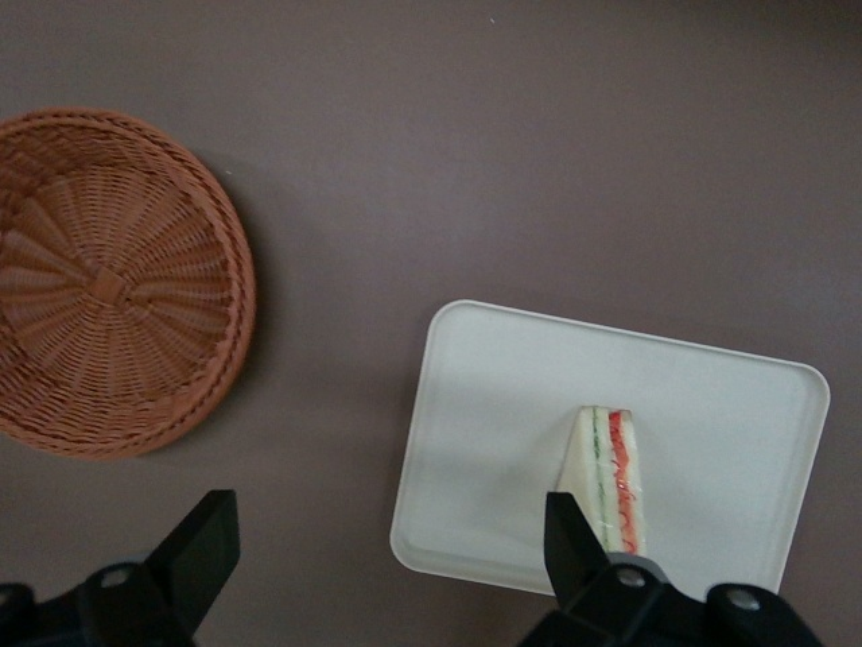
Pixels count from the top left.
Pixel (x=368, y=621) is 0.000 meters above the table.
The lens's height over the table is 0.482 meters.
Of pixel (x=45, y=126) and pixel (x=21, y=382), pixel (x=45, y=126) is higher.
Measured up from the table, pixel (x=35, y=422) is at 0.042 meters.
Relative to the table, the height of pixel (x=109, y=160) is 0.018 meters.
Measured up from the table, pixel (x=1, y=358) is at 0.022 meters.
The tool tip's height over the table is 0.325 meters.
